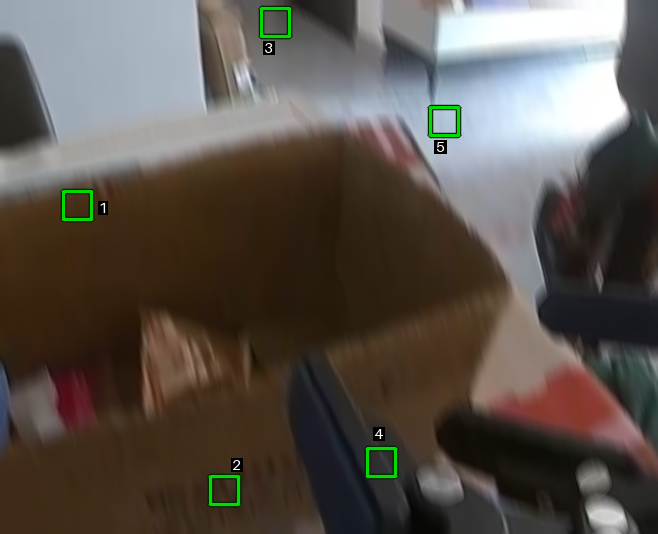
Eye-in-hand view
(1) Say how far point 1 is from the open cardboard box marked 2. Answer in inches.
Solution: 6 in
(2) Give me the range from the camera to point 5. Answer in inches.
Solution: 88 in
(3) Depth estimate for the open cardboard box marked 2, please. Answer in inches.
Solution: 9 in
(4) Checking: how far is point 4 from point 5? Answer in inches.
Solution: 90 in
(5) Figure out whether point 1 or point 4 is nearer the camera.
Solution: Point 4
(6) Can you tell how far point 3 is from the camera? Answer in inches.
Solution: 121 in
